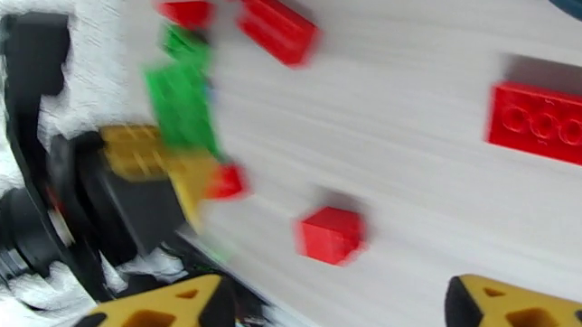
Q: Check whether the green lego at (x=173, y=84) lies right of the TCP. Return a boolean.
A: False
Q: Check whether the red two-by-two brick at (x=553, y=125) lies right of the TCP. Return a boolean.
A: True
Q: How much up-down offset separates the green lego at (x=173, y=84) from the TCP's approach line in the tool frame?
A: Up by 0.010 m.
Q: Is the green lego at (x=173, y=84) still farther away than 0.047 m along the line the tool tip is pointing? Return a boolean.
A: True
Q: Along the gripper's axis, how far is the red two-by-two brick at (x=553, y=125) ahead of the jaws?
A: 0.088 m.
